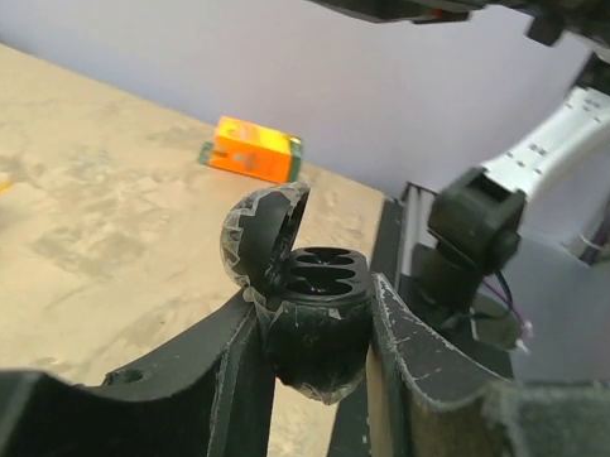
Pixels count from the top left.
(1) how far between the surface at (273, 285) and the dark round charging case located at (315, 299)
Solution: 1.1 cm
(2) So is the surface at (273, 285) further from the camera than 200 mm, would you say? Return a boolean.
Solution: false
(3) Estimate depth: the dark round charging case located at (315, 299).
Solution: 11.1 cm
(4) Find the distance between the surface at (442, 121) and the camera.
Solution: 73.3 cm
